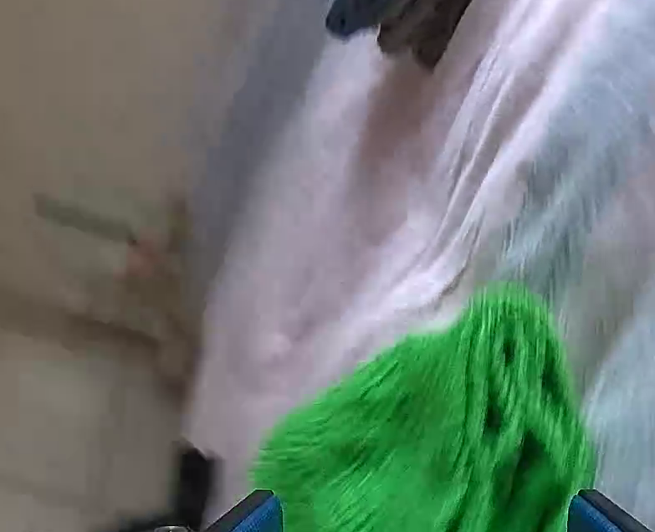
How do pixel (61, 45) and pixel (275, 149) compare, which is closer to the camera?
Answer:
Pixel (275, 149).
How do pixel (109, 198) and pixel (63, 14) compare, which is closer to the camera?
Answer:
Pixel (63, 14).
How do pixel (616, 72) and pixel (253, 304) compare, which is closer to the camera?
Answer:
Pixel (616, 72).
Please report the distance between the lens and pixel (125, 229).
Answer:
2.37 m.
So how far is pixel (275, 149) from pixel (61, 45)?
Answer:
1.19 m.
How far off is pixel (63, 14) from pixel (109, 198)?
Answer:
0.73 m.
